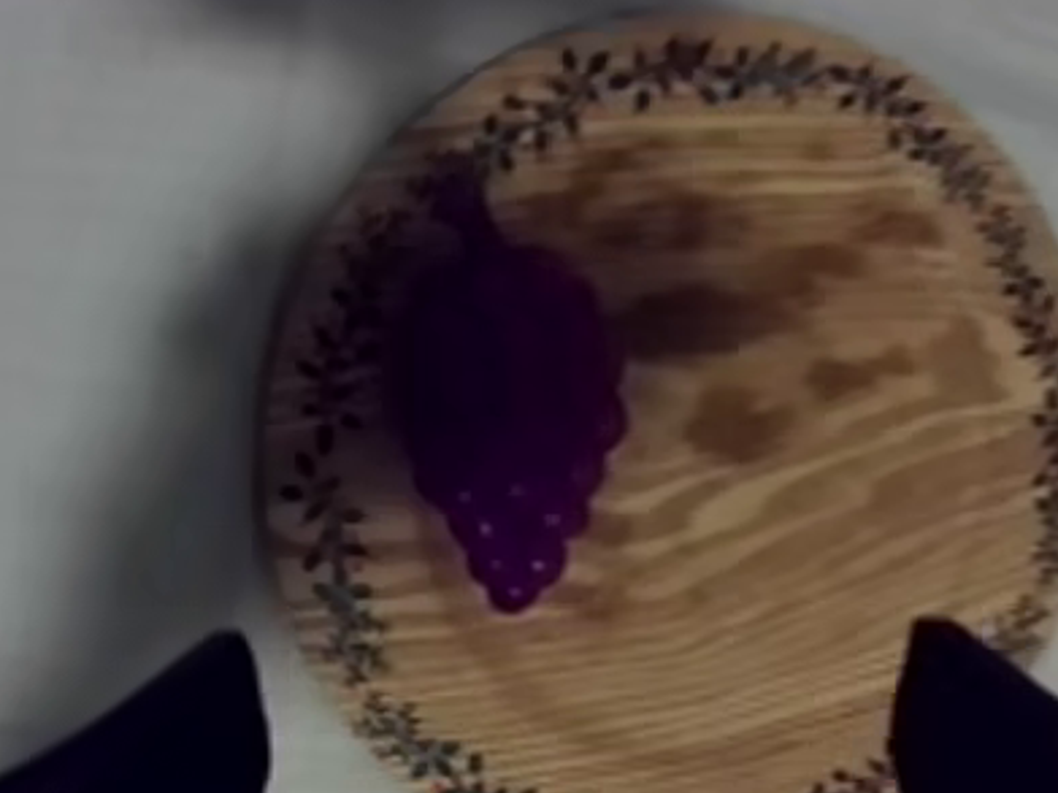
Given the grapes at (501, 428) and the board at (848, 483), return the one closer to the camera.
The grapes is nearer.
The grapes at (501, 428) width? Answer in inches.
Close to 2.8 in.
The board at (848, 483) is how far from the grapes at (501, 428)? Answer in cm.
It's about 13.6 cm.
